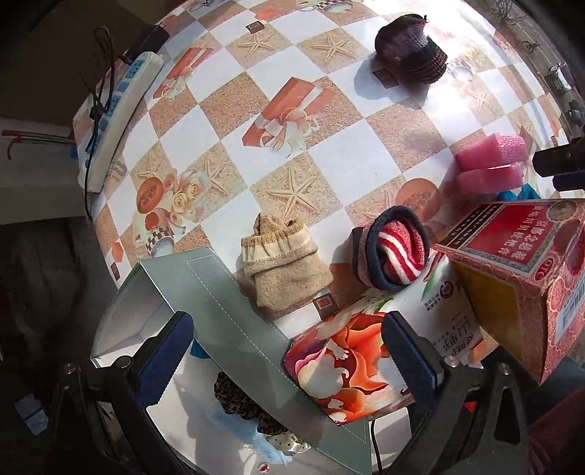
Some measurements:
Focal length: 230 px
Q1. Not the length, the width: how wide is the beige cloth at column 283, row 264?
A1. 2.3 inches

